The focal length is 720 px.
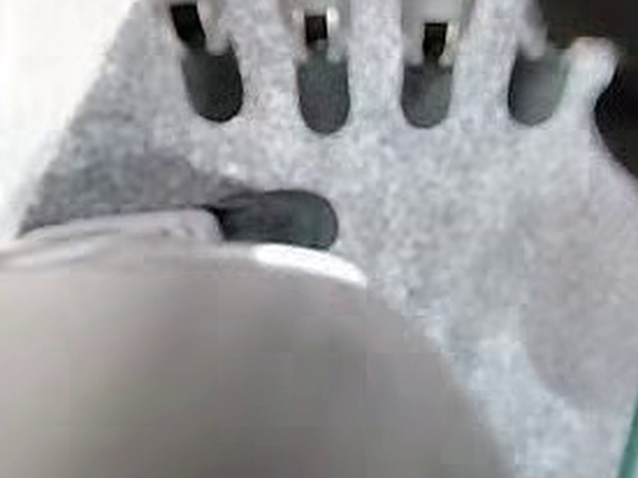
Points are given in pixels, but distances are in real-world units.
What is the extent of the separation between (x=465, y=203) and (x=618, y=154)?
604mm

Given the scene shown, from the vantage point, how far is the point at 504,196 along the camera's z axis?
0.664 meters

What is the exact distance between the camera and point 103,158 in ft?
2.090

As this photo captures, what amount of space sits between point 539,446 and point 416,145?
1.010ft

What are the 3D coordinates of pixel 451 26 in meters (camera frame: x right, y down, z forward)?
(0.022, -0.035, 0.121)

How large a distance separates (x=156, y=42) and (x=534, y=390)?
1.505 ft

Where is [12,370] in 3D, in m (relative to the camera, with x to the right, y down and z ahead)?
(-0.075, 0.033, 0.187)

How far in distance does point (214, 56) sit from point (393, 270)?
501mm

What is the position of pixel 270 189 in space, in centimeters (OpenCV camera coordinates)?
(-4.2, -4.3, 64.4)

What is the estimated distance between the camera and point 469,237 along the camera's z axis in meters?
0.661

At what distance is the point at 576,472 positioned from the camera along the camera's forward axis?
2.211ft

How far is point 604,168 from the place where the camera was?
2.215 feet

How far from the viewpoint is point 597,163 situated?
0.674 meters

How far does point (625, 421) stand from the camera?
0.679 meters

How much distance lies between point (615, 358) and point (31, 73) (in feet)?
1.909

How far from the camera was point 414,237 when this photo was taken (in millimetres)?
655

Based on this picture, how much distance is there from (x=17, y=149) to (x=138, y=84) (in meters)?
0.113

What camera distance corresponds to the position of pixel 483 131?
663 mm
